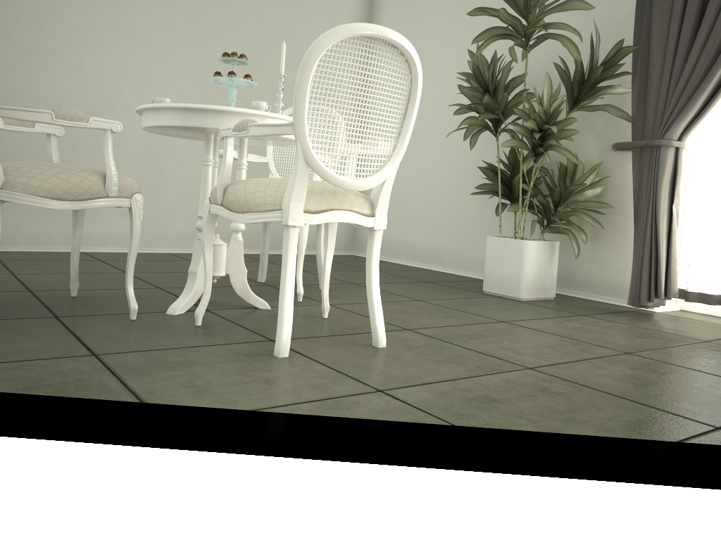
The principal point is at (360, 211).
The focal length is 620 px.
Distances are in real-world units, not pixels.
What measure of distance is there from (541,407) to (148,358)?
3.65 feet

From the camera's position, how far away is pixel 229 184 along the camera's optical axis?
7.27 ft

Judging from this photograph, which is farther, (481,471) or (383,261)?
(383,261)

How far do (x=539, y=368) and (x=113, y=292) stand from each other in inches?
77.2

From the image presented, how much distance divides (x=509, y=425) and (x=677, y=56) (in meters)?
2.58

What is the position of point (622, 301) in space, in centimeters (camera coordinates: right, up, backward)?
(157, -54, -373)

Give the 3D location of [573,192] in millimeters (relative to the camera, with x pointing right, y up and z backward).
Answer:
(1293, 116, -3773)

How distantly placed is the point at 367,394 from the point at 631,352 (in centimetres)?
127

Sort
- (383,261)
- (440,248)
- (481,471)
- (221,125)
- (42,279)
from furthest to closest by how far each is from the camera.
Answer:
(383,261) → (440,248) → (42,279) → (221,125) → (481,471)

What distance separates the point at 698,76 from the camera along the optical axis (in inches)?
124

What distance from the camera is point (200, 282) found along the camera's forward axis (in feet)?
8.55

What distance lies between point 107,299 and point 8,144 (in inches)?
85.5

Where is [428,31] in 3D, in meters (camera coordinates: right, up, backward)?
(0.58, 1.53, -5.28)

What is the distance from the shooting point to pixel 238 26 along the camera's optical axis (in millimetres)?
5187

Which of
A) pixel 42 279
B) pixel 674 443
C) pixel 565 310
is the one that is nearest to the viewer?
pixel 674 443

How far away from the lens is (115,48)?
4623mm

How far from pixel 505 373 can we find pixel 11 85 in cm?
390

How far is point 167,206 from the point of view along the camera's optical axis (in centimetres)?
492

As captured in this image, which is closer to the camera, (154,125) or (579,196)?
(154,125)

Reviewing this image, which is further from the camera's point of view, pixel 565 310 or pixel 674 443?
pixel 565 310

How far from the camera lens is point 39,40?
433 centimetres

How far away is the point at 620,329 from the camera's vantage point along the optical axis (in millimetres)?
2887

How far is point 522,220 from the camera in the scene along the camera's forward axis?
4373mm
